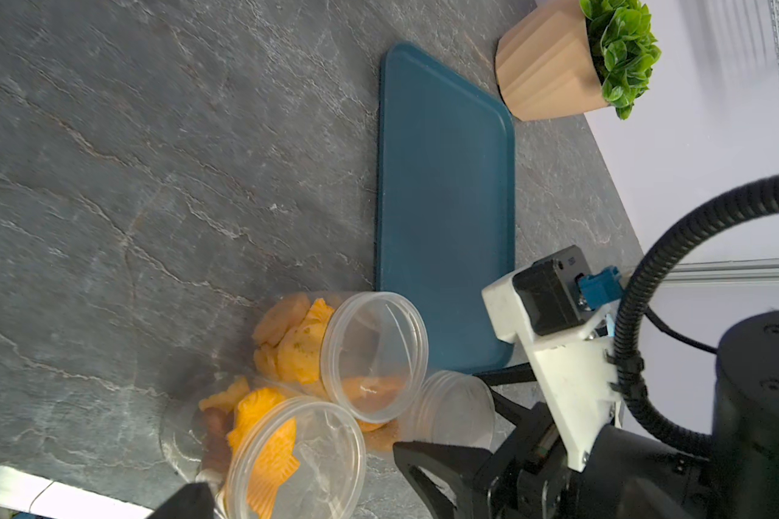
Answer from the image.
### Estimate the position of the lid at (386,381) with respect to the gripper's fingertips: three numbers x, y, z in millimetres, camera axes x right, y down, z forward.
(-10, 2, 120)

